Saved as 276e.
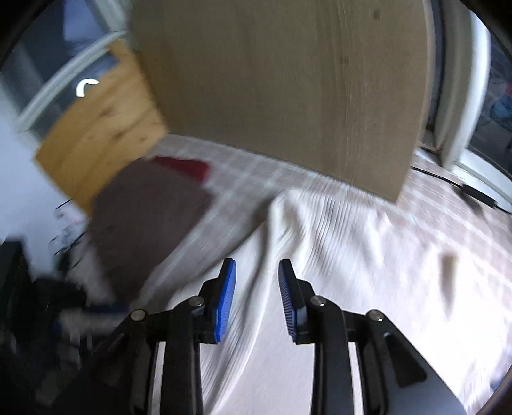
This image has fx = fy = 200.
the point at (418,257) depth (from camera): 16 cm
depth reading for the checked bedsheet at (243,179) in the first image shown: 30 cm
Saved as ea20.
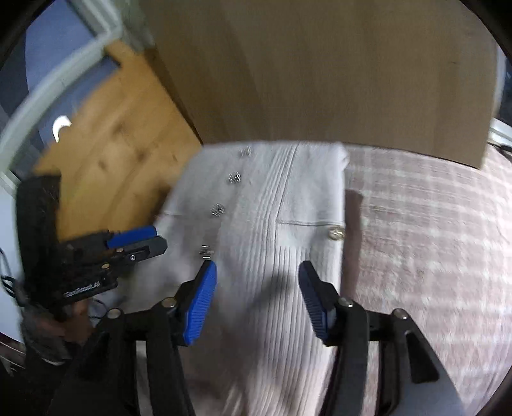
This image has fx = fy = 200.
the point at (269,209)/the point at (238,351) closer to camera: the point at (238,351)
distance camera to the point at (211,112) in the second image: 39 cm
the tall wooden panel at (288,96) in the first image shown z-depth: 17 cm
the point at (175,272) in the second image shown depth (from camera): 17 cm
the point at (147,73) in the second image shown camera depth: 29 cm
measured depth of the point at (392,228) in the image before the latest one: 19 cm
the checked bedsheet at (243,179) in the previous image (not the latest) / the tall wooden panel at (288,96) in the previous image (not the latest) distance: 15 cm
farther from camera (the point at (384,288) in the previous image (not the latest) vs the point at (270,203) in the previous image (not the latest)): the point at (270,203) in the previous image (not the latest)
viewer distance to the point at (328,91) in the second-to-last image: 14 cm
